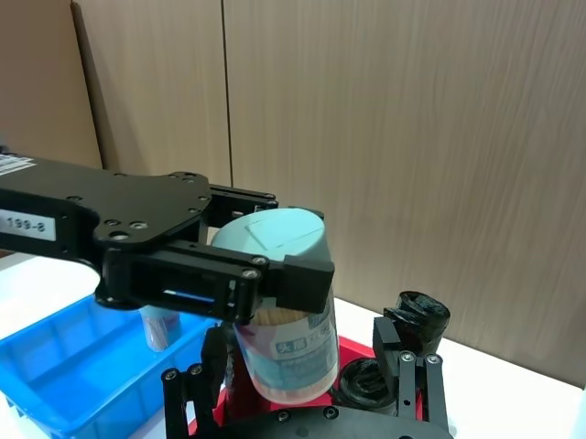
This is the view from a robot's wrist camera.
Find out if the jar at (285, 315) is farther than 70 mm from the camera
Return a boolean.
True
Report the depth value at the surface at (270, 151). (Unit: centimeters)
Approximately 59.2 cm.
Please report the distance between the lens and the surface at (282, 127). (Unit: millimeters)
Somewhere near 564 mm.
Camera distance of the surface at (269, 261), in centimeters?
Maybe 12.6 cm.
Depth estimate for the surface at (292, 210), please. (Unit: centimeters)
Somewhere near 16.6 cm.
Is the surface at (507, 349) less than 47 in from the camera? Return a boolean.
True
